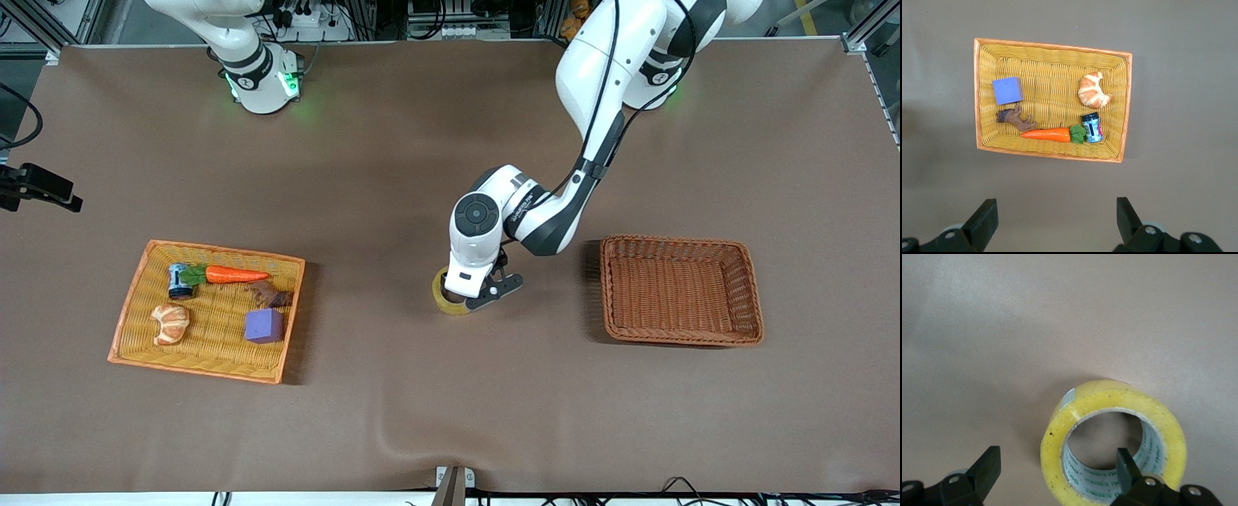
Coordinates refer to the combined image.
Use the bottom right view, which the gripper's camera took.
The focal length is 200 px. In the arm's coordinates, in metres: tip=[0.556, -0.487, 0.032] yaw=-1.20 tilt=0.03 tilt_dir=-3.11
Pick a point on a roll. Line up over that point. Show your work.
Roll: pixel (1059, 427)
Spot straight below the gripper: (1058, 459)
Error right in the picture ~ 0.003 m
Error up in the picture ~ 0.033 m
Picture right, in the arm's axes = (cos(yaw), sin(yaw)) = (cos(-1.20), sin(-1.20)) = (0.362, -0.932)
Picture up, in the arm's axes = (-sin(yaw), cos(yaw)) = (0.932, 0.362)
Move = error right * picture right + error up * picture up = 0.003 * (0.362, -0.932) + 0.033 * (0.932, 0.362) = (0.032, 0.009) m
New position = tip + move = (0.556, -0.487) + (0.032, 0.009) = (0.588, -0.478) m
Length of the move = sqrt(0.032**2 + 0.009**2) = 0.033 m
Lined up before the move (within 0.02 m)? 0.033 >= 0.02, so no
